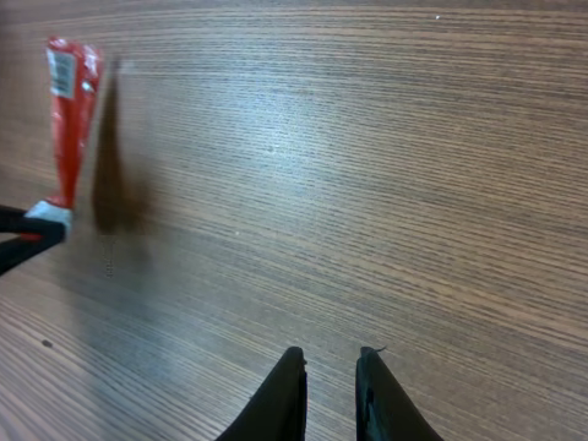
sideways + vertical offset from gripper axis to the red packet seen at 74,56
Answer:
19.6cm to the left, then 6.0cm up.
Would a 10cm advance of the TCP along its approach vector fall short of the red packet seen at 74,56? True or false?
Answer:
True.
